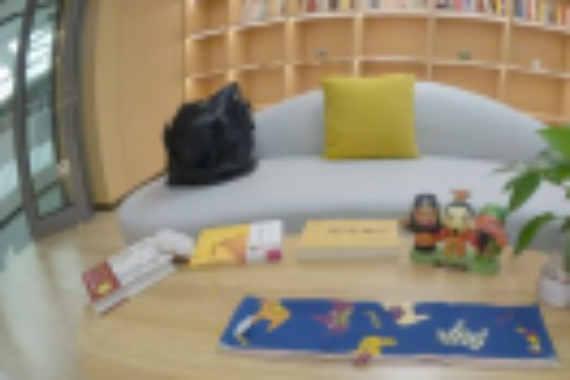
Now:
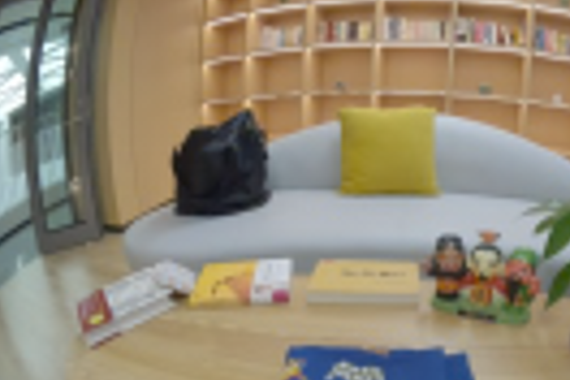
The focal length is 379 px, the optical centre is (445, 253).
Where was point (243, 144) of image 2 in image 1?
[231, 116]
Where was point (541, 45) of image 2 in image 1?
[521, 13]
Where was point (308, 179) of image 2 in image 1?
[293, 146]
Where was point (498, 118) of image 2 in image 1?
[477, 84]
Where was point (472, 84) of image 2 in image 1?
[452, 50]
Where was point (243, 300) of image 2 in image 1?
[240, 259]
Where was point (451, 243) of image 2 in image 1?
[426, 201]
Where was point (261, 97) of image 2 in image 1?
[244, 67]
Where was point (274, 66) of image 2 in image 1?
[256, 37]
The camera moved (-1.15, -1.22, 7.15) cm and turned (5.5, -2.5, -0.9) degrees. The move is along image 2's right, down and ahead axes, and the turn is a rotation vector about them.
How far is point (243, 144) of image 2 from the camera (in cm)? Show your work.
In image 1: (231, 116)
Lens distortion: too large to triangulate
Depth by eye ≈ 115.1 cm
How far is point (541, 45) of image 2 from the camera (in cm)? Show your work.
In image 1: (521, 13)
Lens distortion: too large to triangulate
Depth by eye ≈ 260.3 cm
